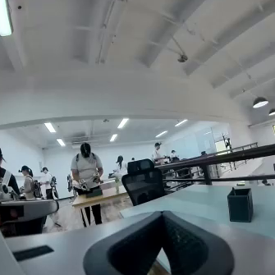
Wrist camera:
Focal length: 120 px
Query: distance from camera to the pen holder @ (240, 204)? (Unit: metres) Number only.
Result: 0.345
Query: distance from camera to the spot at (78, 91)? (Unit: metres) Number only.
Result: 2.602
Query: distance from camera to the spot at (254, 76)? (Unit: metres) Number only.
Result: 3.382
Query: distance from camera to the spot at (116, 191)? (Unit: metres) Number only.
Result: 1.906
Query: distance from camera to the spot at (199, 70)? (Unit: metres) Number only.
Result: 3.730
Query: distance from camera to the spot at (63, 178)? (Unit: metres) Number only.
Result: 5.998
